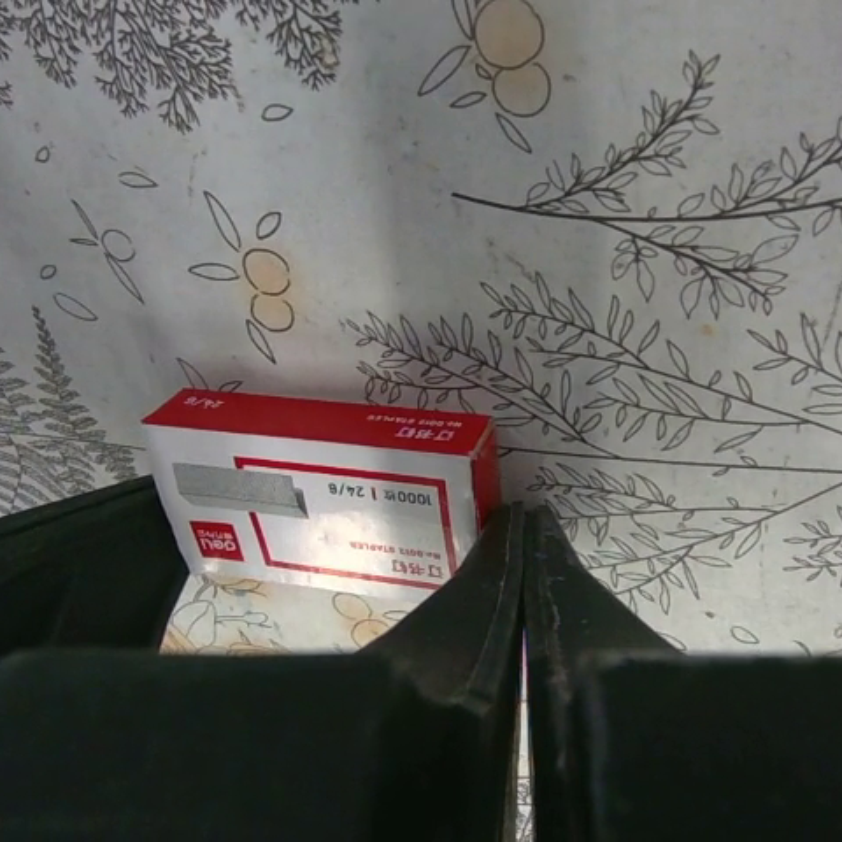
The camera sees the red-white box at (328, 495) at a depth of 142 mm.
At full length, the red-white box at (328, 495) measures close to 68 mm.
